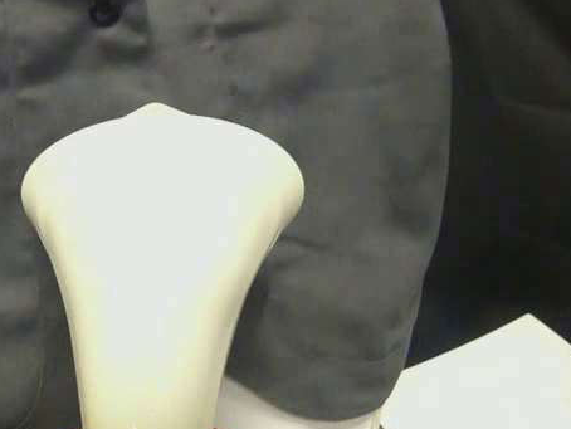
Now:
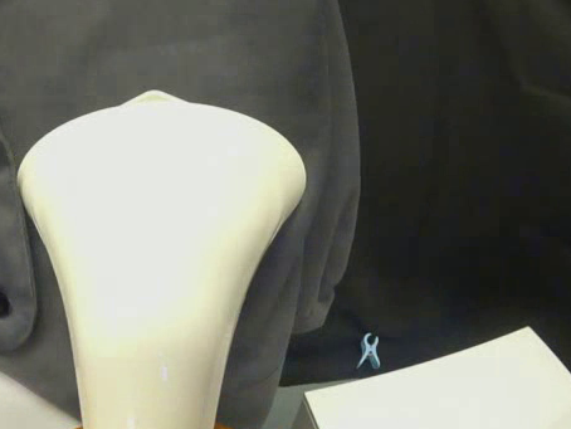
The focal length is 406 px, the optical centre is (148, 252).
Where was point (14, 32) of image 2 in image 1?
[241, 60]
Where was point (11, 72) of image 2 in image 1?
[245, 96]
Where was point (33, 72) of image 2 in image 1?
[261, 99]
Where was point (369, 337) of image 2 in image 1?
hidden
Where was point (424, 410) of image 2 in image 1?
[455, 394]
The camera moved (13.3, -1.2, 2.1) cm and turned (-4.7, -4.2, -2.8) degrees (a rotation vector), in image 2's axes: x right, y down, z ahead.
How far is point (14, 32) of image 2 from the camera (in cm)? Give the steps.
In image 1: (241, 60)
Lens distortion: too large to triangulate
Depth by eye ≈ 15.5 cm
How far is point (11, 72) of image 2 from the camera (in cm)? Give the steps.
In image 1: (245, 96)
Lens distortion: too large to triangulate
Depth by eye ≈ 16.1 cm
